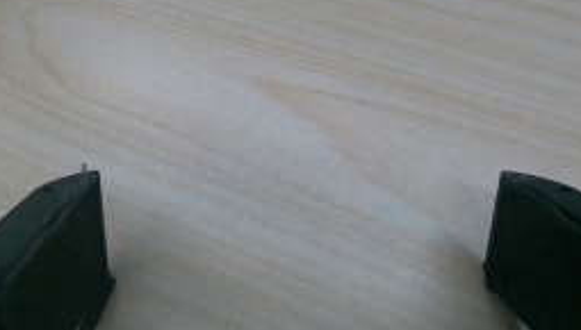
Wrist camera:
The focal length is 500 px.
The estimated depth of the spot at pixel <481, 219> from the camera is 111 mm.
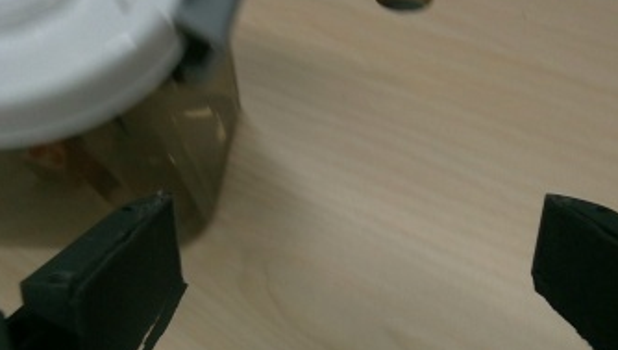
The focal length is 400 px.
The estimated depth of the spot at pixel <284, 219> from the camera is 219 mm.
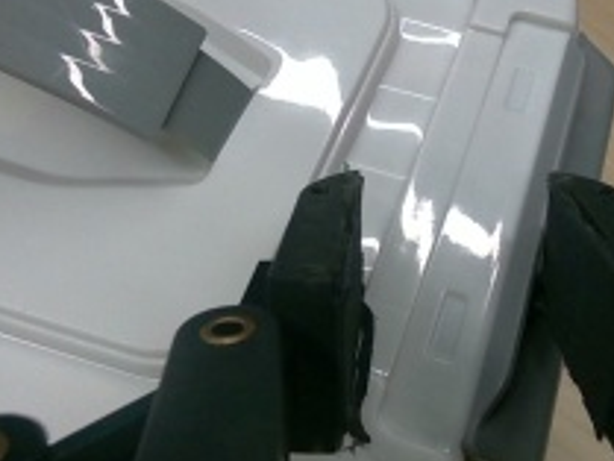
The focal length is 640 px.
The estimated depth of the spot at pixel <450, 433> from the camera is 90 mm.
